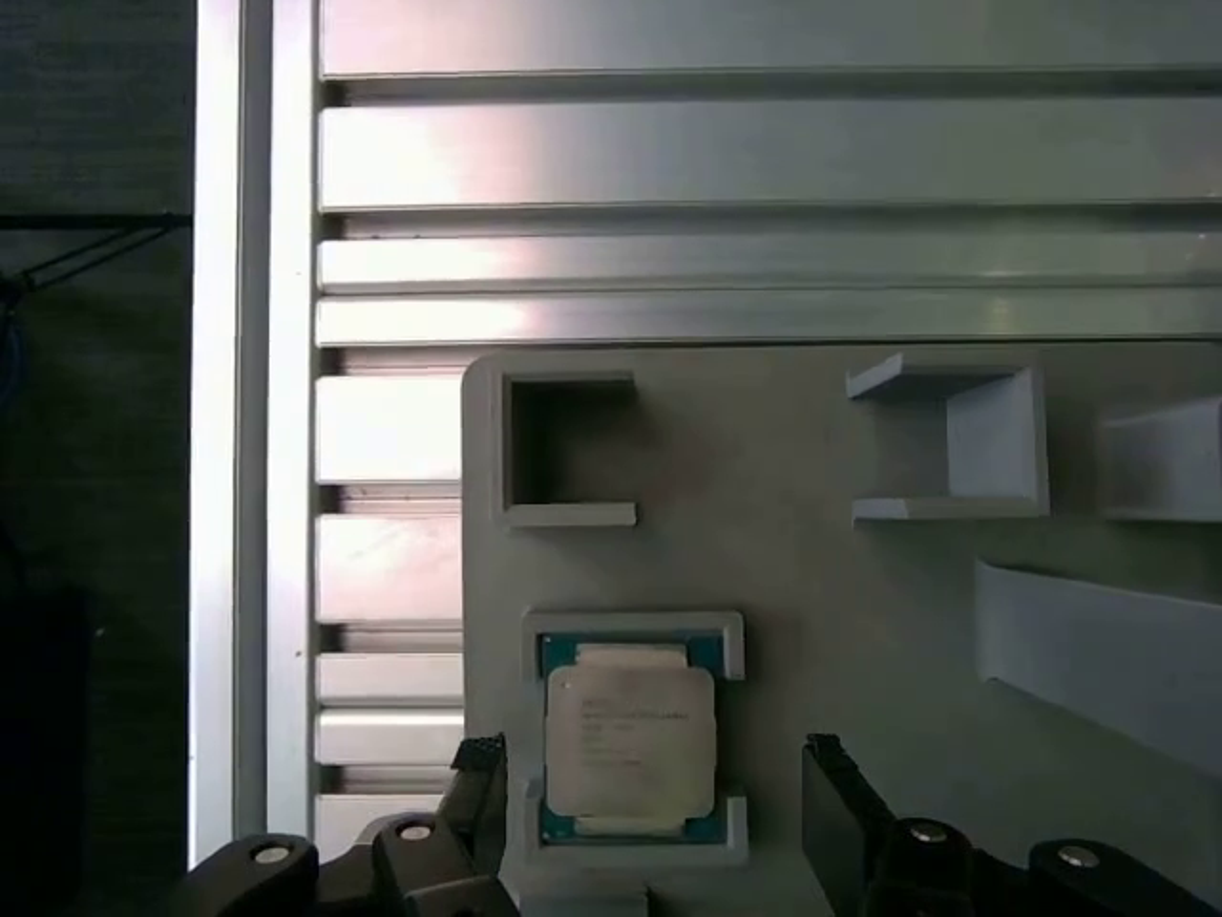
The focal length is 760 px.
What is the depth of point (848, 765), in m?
0.142
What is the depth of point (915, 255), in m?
0.219
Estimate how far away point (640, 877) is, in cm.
20.5
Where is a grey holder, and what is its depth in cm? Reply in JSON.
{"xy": [965, 419], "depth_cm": 20.0}
